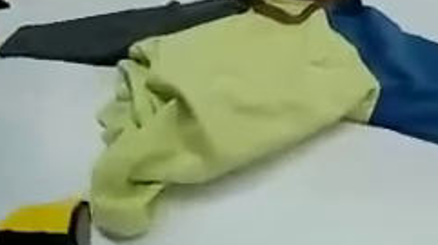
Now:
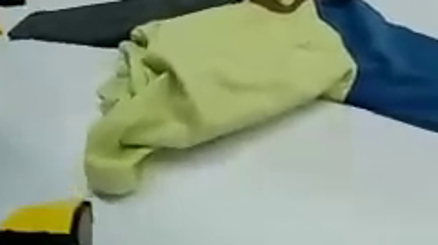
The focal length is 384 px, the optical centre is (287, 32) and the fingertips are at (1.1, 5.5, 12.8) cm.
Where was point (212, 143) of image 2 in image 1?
[229, 175]
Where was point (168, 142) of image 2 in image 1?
[180, 177]
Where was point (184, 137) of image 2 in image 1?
[198, 170]
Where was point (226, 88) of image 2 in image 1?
[238, 112]
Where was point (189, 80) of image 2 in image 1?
[197, 103]
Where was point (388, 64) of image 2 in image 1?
[408, 79]
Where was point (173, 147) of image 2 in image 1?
[187, 183]
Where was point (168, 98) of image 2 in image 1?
[177, 127]
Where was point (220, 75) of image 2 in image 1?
[231, 97]
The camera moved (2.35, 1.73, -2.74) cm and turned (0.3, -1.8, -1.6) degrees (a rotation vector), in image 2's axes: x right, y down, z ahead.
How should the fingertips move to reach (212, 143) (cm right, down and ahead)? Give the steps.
Same point in image 1: (229, 175)
Lens distortion: noticeable, but triangulation still works here
With the camera's turn undone = (229, 175) rotated by (-0.3, 1.8, 1.6) degrees = (237, 175)
Shift in y = 175 − 143 = 32 px
Pixels from centre = 175 − 32 = 143 px
Depth = (focal length × move down − pixels from centre × move ahead) ÷ shift = (384 × 1.73 − 143 × (-2.74)) ÷ 32 = (664.32 − (-391.82)) ÷ 32 = 1056.14 ÷ 32 = 33.0 cm
Right of the camera ≈ -6.7 cm
Down from the camera ≈ 10.0 cm
From the fingertips = (right, down, depth) − fingertips = (-6.7, 10.0, 33.0) − (1.1, 5.5, 12.8) = (-7.8, 4.5, 20.2) cm
Between the fingers? no
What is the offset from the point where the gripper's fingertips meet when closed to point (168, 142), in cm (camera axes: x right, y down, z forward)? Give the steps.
Same point in image 1: (180, 177)
Lens distortion: too large to triangulate
Estimated depth ≈ 30.2 cm
Right of the camera ≈ -10.0 cm
Down from the camera ≈ 9.2 cm
From the fingertips = (right, down, depth) − fingertips = (-10.0, 9.2, 30.2) − (1.1, 5.5, 12.8) = (-11.1, 3.7, 17.4) cm
Between the fingers? no
